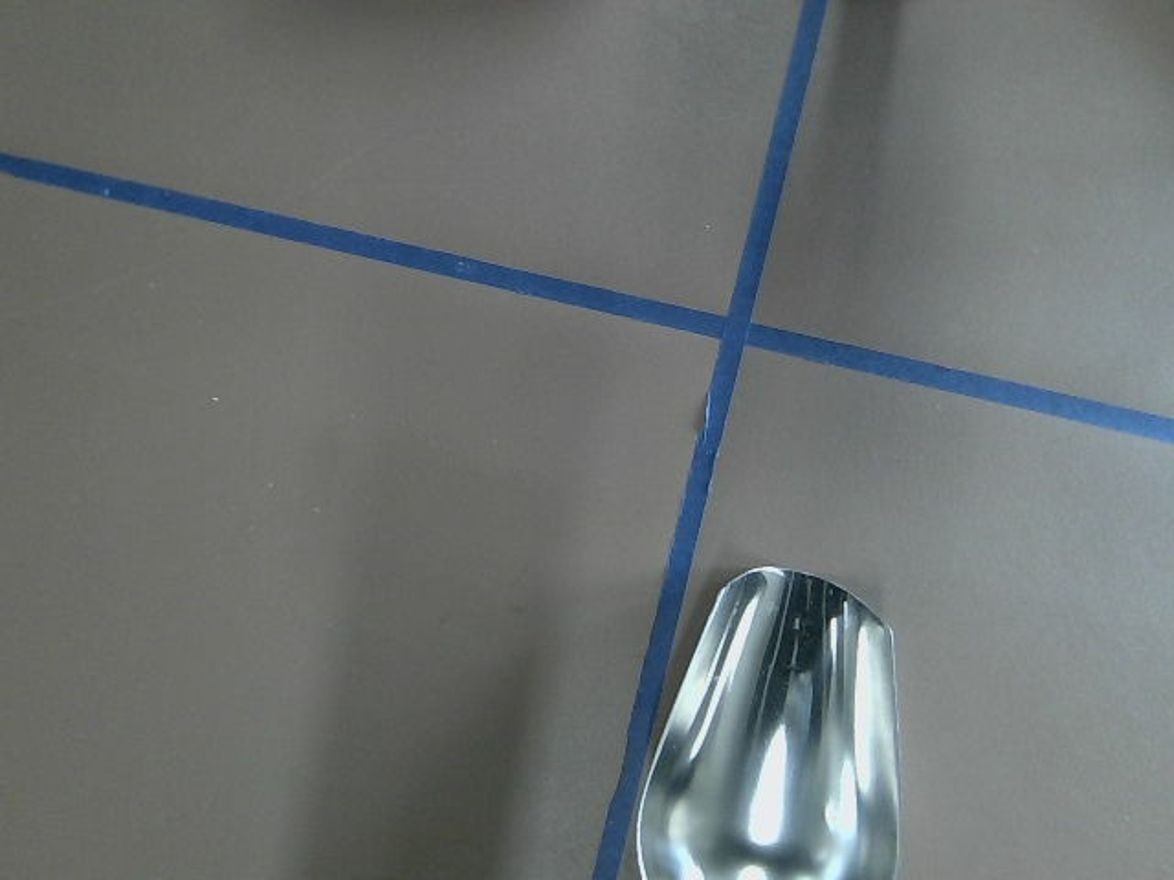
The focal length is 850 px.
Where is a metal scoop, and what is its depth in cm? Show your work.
Pixel: (773, 780)
Endpoints: (668, 724), (896, 724)
Apparent size = 896 - 668 = 228 px
Actual size: about 9.1 cm
Distance = focal length * actual size / apparent size = 850 * 9.1 / 228 = 33.9 cm
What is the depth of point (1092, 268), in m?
0.360
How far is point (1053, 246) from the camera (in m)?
0.361
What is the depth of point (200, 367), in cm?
37.4
